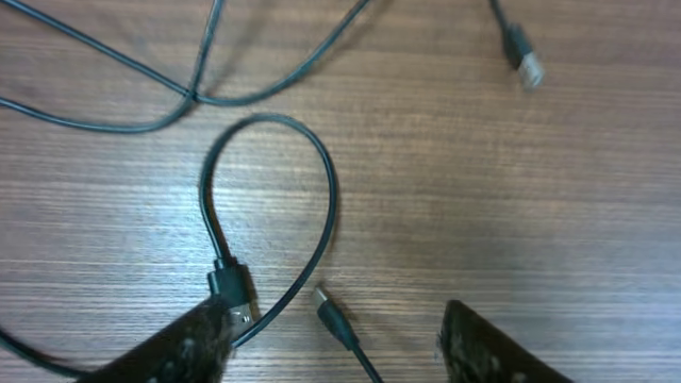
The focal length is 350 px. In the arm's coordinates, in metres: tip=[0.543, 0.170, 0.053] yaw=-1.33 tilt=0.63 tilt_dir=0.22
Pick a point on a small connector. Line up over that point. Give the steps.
Small connector: at (228, 281)
Where the gripper would land: (336, 291)
Error right in the picture ≈ -0.046 m
Error up in the picture ≈ 0.005 m
Picture right, in the arm's axes = (cos(yaw), sin(yaw)) = (cos(-1.33), sin(-1.33)) = (0.238, -0.971)
Picture up, in the arm's axes = (-sin(yaw), cos(yaw)) = (0.971, 0.238)
Move = error right × picture right + error up × picture up = -0.046 × (0.238, -0.971) + 0.005 × (0.971, 0.238) = (-0.006, 0.046) m
Target = tip + move = (0.543, 0.170) + (-0.006, 0.046) = (0.537, 0.216) m
Distance to move = √((-0.006)² + 0.046²) = 0.046 m
Lined up before moving (within 0.02 m)? 0.046 ≥ 0.02, so no
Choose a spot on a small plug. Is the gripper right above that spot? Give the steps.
Small plug: at (518, 51)
Where the gripper would land: (336, 291)
Error right in the picture ≈ 0.089 m
Error up in the picture ≈ 0.117 m
Picture right, in the arm's axes = (cos(yaw), sin(yaw)) = (cos(-1.33), sin(-1.33)) = (0.238, -0.971)
Picture up, in the arm's axes = (-sin(yaw), cos(yaw)) = (0.971, 0.238)
Move = error right × picture right + error up × picture up = 0.089 × (0.238, -0.971) + 0.117 × (0.971, 0.238) = (0.135, -0.059) m
Target = tip + move = (0.543, 0.170) + (0.135, -0.059) = (0.678, 0.111) m
Distance to move = √(0.135² + (-0.059)²) = 0.147 m
Lined up (within 0.02 m)? 0.147 ≥ 0.02, so no
